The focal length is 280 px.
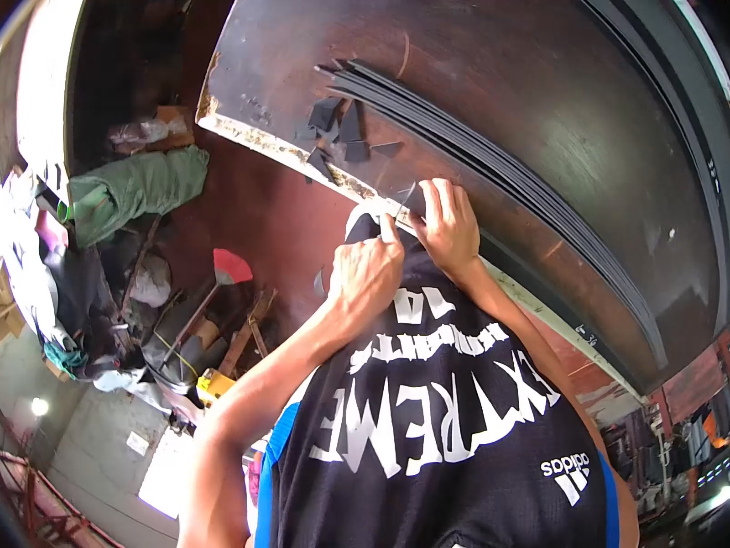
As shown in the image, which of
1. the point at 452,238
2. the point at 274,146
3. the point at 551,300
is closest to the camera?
the point at 452,238

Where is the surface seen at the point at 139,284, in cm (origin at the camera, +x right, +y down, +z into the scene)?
(-177.3, 7.9, 168.5)

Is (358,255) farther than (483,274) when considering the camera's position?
No

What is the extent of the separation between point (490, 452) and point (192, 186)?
1.542 m

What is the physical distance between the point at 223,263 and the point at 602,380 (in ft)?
9.789

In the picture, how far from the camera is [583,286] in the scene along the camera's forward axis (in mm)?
413

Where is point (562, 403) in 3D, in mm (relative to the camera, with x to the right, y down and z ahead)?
(186, 121, 195)

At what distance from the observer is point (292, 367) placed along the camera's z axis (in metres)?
0.282

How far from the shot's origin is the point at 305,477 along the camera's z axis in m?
0.150

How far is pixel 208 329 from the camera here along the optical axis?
1.422 meters

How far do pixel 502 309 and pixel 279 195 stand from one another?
4.472 feet

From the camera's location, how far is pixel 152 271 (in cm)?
175.4

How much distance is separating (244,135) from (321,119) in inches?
5.30

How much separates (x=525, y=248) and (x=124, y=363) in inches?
105.62

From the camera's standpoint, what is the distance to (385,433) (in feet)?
0.614

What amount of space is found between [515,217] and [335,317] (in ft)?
0.988

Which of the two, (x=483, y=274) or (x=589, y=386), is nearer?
(x=483, y=274)

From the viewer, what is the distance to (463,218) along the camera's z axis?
0.342 metres

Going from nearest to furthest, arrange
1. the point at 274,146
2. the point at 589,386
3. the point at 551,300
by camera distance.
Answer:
the point at 274,146
the point at 551,300
the point at 589,386

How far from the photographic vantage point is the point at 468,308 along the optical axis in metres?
0.350

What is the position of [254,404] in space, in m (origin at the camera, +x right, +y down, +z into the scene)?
(-0.119, 0.141, 0.263)

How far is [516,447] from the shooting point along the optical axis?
0.151 m

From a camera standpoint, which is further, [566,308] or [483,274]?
[566,308]
